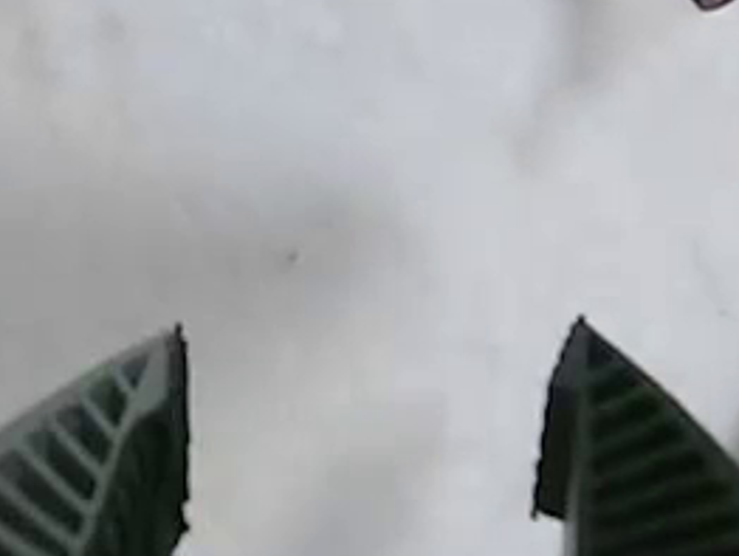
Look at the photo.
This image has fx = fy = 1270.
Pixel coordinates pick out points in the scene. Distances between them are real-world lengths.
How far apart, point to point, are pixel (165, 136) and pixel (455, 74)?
3.6 cm
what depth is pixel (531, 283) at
15.2 cm
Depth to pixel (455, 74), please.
14.8 cm
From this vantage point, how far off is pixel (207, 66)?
15.1 cm
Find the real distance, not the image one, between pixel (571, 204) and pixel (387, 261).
2.2 cm
